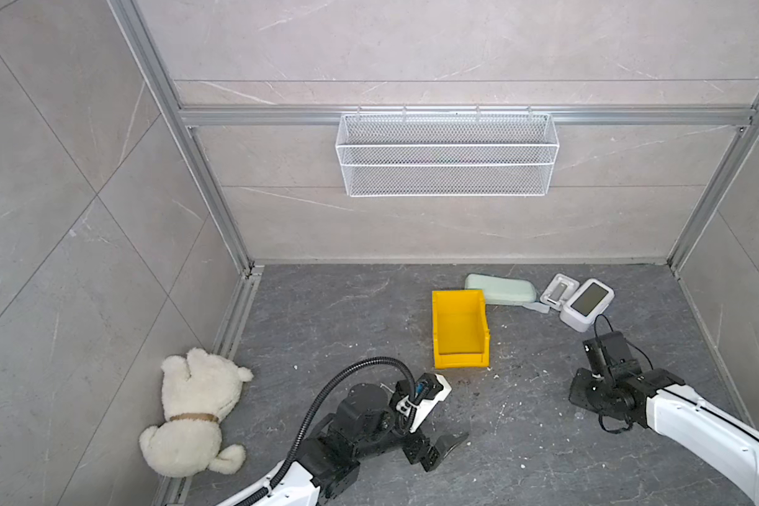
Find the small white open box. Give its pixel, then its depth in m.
(556, 295), 1.144 m
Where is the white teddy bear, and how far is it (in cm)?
(200, 387), 88.6 cm
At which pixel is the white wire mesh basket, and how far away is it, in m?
(377, 163), 1.023 m
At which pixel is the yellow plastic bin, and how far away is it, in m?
(460, 324), 1.137 m
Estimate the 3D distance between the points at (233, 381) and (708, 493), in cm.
95.3
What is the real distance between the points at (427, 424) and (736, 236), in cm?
83.1
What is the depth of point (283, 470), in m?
0.556
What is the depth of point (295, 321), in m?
1.110
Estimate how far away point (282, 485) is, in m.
0.548
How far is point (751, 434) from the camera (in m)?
0.506
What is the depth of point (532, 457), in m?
0.894
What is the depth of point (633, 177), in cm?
107.4
